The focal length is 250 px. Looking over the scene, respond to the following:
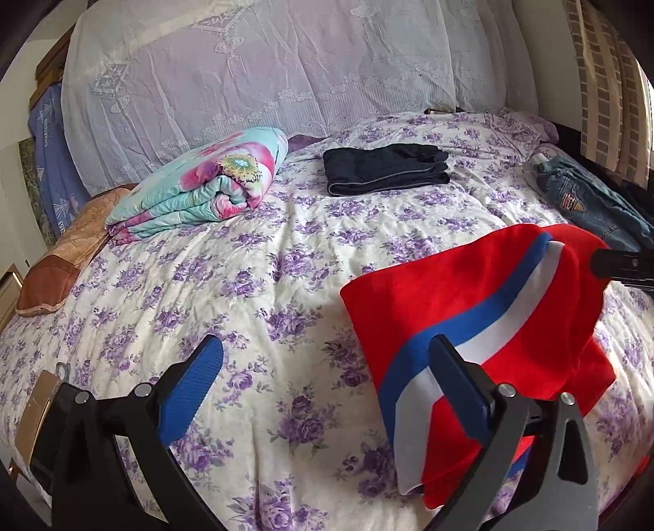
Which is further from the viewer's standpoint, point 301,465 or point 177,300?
point 177,300

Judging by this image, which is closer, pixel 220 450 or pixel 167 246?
pixel 220 450

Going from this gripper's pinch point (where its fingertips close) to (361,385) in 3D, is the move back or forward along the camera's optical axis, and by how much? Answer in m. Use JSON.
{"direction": "forward", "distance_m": 0.050}

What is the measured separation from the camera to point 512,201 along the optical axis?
371 mm

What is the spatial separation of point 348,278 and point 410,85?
705mm

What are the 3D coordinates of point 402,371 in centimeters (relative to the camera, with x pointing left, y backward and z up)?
(-4.2, -12.5, -5.7)

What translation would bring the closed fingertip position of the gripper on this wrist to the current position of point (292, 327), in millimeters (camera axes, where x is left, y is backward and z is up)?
(31, -109, -24)

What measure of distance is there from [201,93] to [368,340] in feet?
2.871

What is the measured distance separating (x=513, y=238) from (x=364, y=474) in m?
0.205

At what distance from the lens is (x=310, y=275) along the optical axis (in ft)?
0.976

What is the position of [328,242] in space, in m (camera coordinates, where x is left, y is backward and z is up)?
(-0.005, -0.341, 0.034)

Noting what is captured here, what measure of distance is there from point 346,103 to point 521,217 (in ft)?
2.037

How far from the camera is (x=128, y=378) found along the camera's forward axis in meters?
0.184

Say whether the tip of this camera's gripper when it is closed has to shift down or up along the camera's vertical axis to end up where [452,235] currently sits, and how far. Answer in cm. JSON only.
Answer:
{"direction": "up", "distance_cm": 7.9}

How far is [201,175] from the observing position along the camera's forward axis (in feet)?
1.372

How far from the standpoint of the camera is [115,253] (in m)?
0.419

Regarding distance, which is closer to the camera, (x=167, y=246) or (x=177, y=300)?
(x=177, y=300)

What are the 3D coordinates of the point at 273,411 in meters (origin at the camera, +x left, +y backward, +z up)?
(0.039, -0.165, -0.110)

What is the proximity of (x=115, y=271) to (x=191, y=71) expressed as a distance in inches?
26.54

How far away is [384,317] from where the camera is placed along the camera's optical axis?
0.549ft

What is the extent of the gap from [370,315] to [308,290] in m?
0.107

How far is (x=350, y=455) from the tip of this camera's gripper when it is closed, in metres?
0.095

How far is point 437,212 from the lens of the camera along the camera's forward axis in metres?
0.372

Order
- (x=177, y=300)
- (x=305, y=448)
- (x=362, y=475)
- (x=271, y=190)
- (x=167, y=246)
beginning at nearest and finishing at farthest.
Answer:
(x=362, y=475) → (x=305, y=448) → (x=177, y=300) → (x=167, y=246) → (x=271, y=190)

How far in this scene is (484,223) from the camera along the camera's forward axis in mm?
321

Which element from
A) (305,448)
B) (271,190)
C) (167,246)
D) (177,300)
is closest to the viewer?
(305,448)

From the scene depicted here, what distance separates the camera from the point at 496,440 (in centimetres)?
4.2
